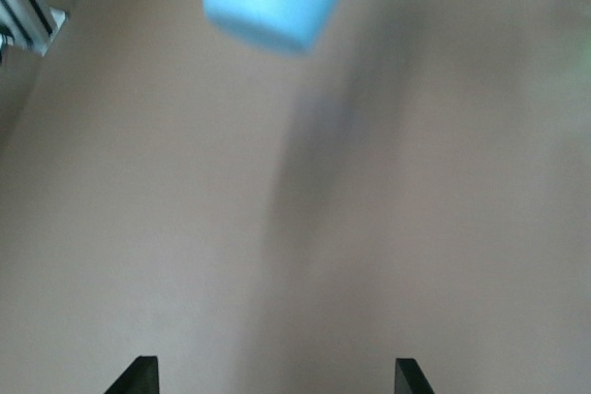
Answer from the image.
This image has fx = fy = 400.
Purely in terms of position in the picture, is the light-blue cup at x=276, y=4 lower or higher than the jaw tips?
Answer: higher
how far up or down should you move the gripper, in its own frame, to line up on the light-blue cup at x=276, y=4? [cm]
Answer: up 16.4 cm
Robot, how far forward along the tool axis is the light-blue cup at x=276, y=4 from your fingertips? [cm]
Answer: approximately 5.3 cm
